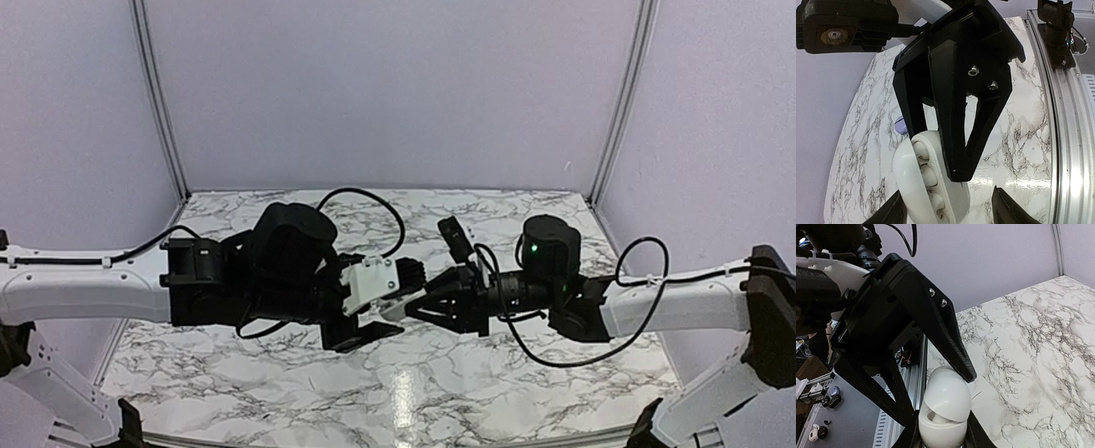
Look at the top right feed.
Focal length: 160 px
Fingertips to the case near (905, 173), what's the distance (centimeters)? Roughly 3.7 centimeters.
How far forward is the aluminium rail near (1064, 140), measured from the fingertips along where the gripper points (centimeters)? About 14.3 centimeters, forward only.
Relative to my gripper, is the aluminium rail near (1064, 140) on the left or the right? Should be right.
